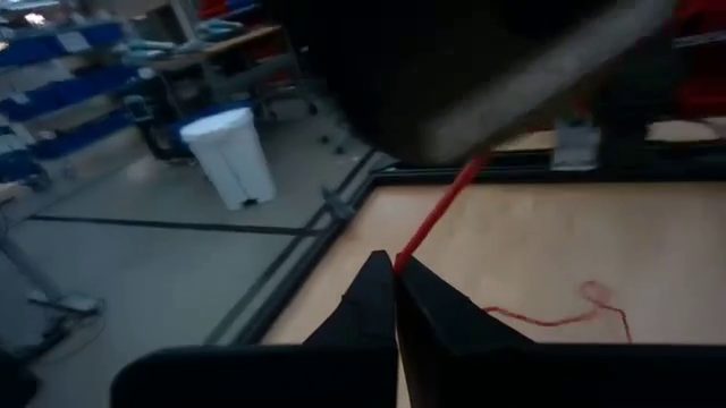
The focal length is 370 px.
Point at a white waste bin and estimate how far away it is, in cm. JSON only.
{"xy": [220, 136], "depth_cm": 226.0}
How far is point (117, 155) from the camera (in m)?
4.61
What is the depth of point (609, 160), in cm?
47.8
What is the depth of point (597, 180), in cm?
49.1
